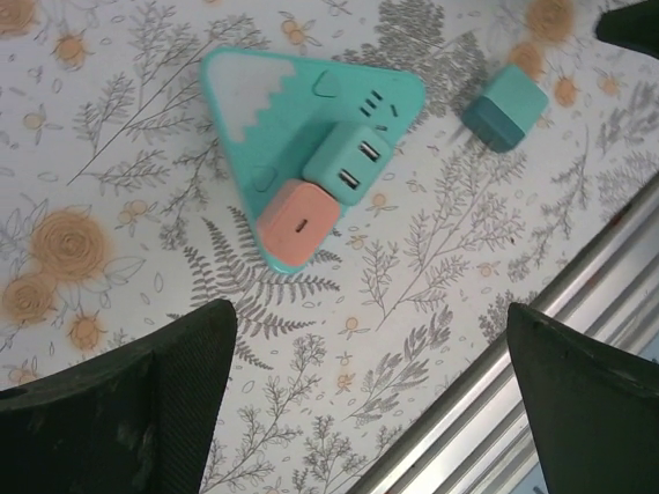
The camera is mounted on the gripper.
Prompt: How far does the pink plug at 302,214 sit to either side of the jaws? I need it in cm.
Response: left 3.5

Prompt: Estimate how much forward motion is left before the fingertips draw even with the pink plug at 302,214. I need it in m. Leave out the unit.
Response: 0.083

